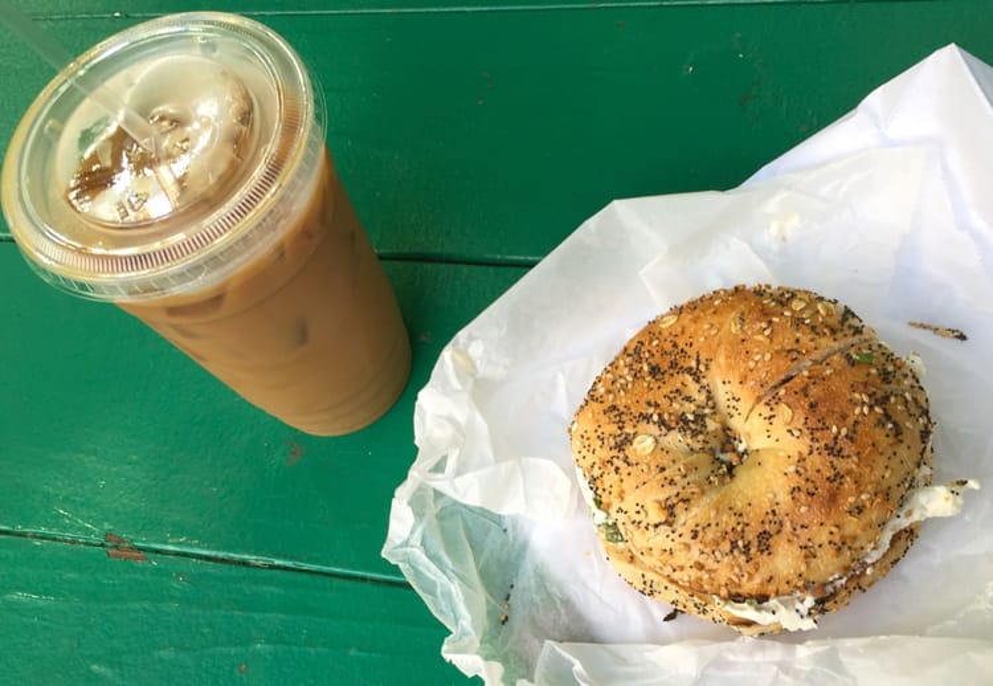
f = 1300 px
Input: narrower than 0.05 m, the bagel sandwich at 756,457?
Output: no
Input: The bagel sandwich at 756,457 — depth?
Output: about 16.0 in
